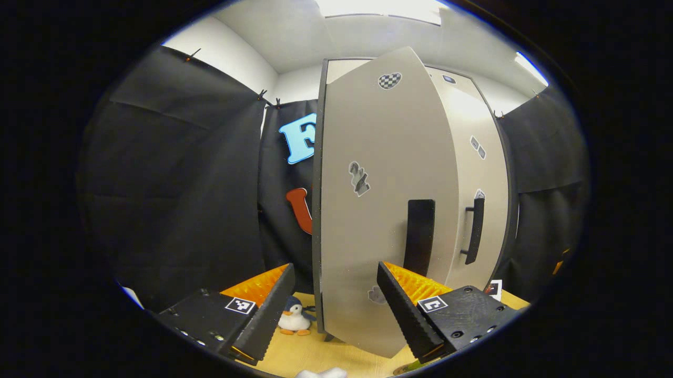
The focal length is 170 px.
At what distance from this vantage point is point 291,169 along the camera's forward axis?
894 millimetres

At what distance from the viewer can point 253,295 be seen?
8.2cm

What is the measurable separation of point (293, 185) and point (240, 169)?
11.89 inches

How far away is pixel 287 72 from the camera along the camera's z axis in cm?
128.9

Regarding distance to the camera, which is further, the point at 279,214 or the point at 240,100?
the point at 279,214

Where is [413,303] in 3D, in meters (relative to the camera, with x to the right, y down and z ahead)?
(0.045, 0.078, 0.076)

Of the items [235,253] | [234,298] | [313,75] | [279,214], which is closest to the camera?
[234,298]

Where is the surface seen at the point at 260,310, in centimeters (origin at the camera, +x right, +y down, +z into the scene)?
(-4.6, 7.8, 6.7)

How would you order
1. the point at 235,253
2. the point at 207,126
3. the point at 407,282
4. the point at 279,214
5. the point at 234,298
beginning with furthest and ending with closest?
the point at 279,214
the point at 235,253
the point at 207,126
the point at 407,282
the point at 234,298

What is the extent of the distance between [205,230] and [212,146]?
38.5 centimetres

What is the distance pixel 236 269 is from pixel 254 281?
0.744m

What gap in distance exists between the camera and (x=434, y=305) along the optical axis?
61mm

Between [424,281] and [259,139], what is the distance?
3.145ft

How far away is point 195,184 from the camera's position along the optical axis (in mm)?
461

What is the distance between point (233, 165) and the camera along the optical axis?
649 millimetres

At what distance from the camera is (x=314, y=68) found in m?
1.267

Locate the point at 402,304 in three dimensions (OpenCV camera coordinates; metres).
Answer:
(0.040, 0.082, 0.081)

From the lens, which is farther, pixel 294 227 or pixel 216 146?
pixel 294 227

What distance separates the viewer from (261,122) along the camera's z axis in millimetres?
809

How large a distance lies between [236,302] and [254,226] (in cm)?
82.2

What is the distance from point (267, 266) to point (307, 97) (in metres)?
1.472

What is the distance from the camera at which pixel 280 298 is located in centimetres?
9.6

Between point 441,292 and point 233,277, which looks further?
point 233,277
